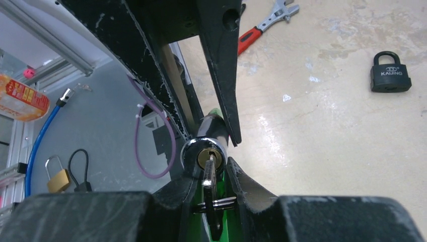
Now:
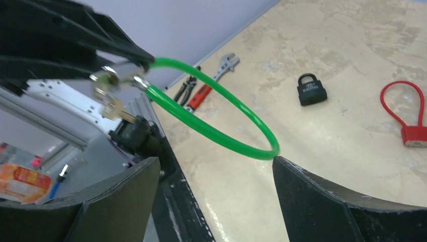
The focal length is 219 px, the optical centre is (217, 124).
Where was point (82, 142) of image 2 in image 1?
[87, 65]
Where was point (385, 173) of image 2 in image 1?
out of view
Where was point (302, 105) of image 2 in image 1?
[372, 90]
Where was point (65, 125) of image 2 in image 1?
[69, 41]
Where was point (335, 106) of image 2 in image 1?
[414, 102]
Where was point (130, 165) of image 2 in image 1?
[147, 107]
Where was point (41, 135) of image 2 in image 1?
[35, 44]
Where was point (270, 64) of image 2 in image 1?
[339, 25]
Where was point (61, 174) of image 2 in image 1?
[62, 98]
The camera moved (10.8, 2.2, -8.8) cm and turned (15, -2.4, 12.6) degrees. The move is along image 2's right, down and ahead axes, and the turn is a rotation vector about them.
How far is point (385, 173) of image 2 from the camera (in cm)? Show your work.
In image 1: out of view, so can't triangulate
Depth by eye ≈ 36.1 cm
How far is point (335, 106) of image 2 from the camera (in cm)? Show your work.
In image 1: (414, 102)
Lens distortion: small
Corrected for the turn = (414, 102) rotated by (-15, 2.4, -12.6) degrees = (424, 115)
Disparity in x = 424 - 335 = 89 px
Pixels from centre = 424 - 217 = 207 px
Depth = (focal length × move right - pixels from centre × move ahead) / disparity = (219 × 10.8 - 207 × (-8.8)) / 89 = (2365.2 - (-1821.6)) / 89 = 4186.8 / 89 = 47.0 cm
